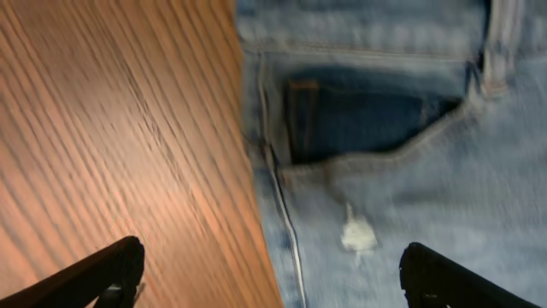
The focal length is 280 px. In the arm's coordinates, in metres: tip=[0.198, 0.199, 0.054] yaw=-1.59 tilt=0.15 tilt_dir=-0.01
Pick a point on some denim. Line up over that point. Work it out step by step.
Denim: at (394, 103)
Going straight down, the gripper lands at: (273, 182)
Offset right in the picture ≈ 0.061 m
Offset up in the picture ≈ 0.044 m
Picture right, in the arm's axes = (cos(yaw), sin(yaw)) = (cos(-1.59), sin(-1.59)) = (-0.019, -1.000)
Picture up, in the arm's axes = (-sin(yaw), cos(yaw)) = (1.000, -0.019)
Move = offset right × picture right + offset up × picture up = 0.061 × (-0.019, -1.000) + 0.044 × (1.000, -0.019) = (0.043, -0.062) m
New position = tip + move = (0.198, 0.199) + (0.043, -0.062) = (0.241, 0.137) m
Distance to move = √(0.043² + (-0.062)²) = 0.075 m
Lined up to begin with (within 0.02 m)? 0.075 ≥ 0.02, so no
